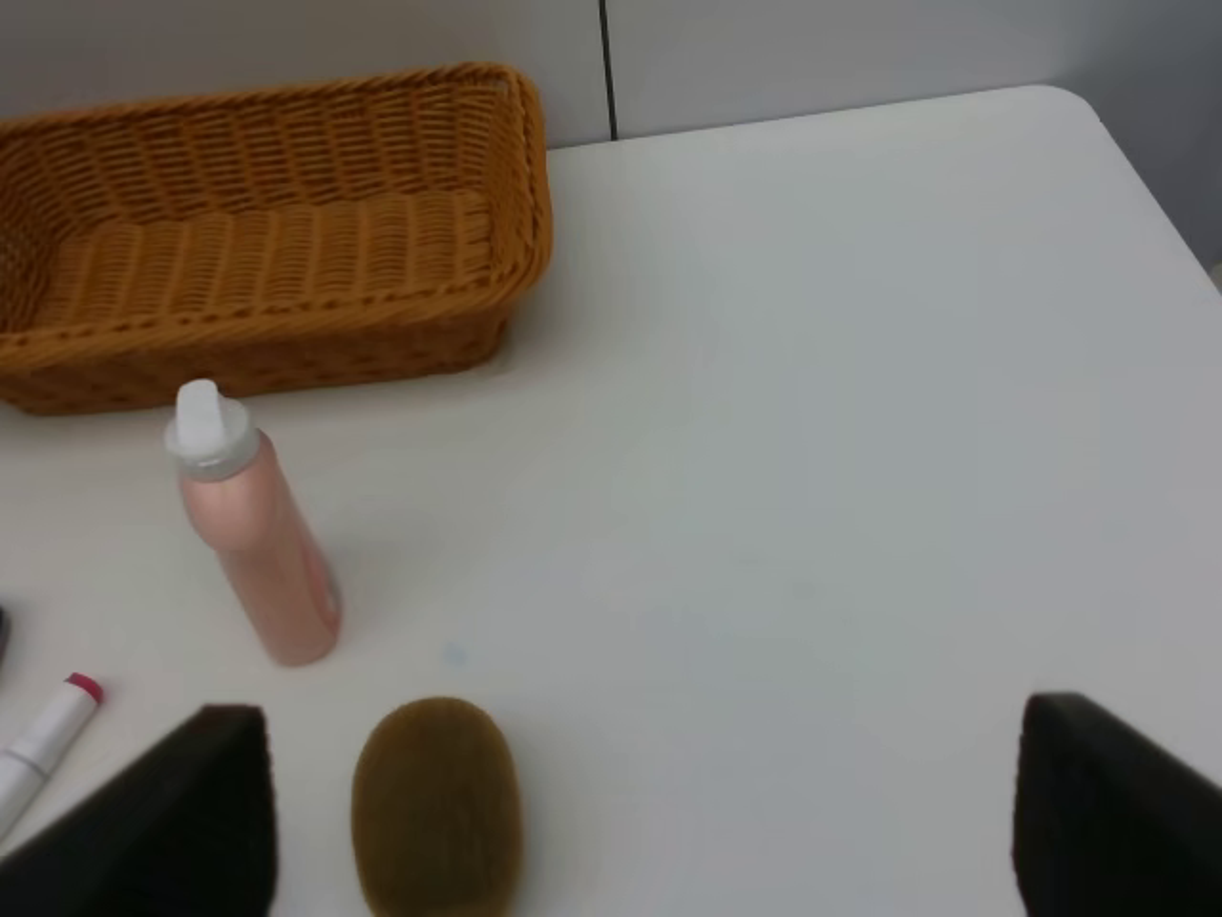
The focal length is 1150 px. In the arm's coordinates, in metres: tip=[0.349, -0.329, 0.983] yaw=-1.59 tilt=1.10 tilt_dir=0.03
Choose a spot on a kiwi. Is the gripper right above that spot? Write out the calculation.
Kiwi: pixel (434, 803)
Going straight down, the gripper lands: below the picture
Gap right in the picture ~ -0.082 m
Gap up in the picture ~ 0.103 m
Picture right, in the arm's axes = (cos(yaw), sin(yaw)) = (cos(-1.59), sin(-1.59)) = (-0.019, -1.000)
Picture up, in the arm's axes = (-sin(yaw), cos(yaw)) = (1.000, -0.019)
Move = gap right * picture right + gap up * picture up = -0.082 * (-0.019, -1.000) + 0.103 * (1.000, -0.019) = (0.105, 0.080) m
New position = tip + move = (0.349, -0.329) + (0.105, 0.080) = (0.454, -0.249) m
Length of the move = sqrt(0.105**2 + 0.080**2) = 0.132 m
Lined up (within 0.02 m)? 0.132 >= 0.02, so no
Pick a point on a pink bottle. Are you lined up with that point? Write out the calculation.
Pink bottle: pixel (258, 533)
Going straight down, the gripper lands: below the picture
Gap right in the picture ~ -0.138 m
Gap up in the picture ~ 0.179 m
Picture right, in the arm's axes = (cos(yaw), sin(yaw)) = (cos(-1.59), sin(-1.59)) = (-0.019, -1.000)
Picture up, in the arm's axes = (-sin(yaw), cos(yaw)) = (1.000, -0.019)
Move = gap right * picture right + gap up * picture up = -0.138 * (-0.019, -1.000) + 0.179 * (1.000, -0.019) = (0.182, 0.135) m
New position = tip + move = (0.349, -0.329) + (0.182, 0.135) = (0.531, -0.194) m
Length of the move = sqrt(0.182**2 + 0.135**2) = 0.227 m
Lined up (within 0.02 m)? 0.227 >= 0.02, so no
